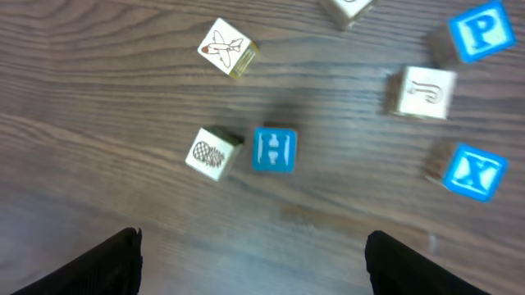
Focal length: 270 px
Could a parallel gripper set to 1cm close around the blue H-marked wooden cube at <275, 151>?
=> no
